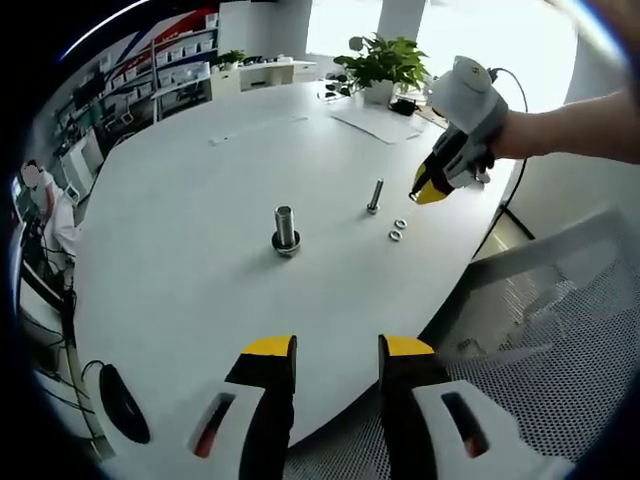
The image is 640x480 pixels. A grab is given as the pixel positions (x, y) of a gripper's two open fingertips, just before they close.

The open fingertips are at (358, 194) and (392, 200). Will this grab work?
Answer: Yes

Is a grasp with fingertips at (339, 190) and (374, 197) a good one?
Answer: No

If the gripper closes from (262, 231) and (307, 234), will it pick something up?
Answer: Yes

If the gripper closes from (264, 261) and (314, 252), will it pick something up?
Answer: No

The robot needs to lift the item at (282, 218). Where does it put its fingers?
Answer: [[267, 231], [302, 228]]

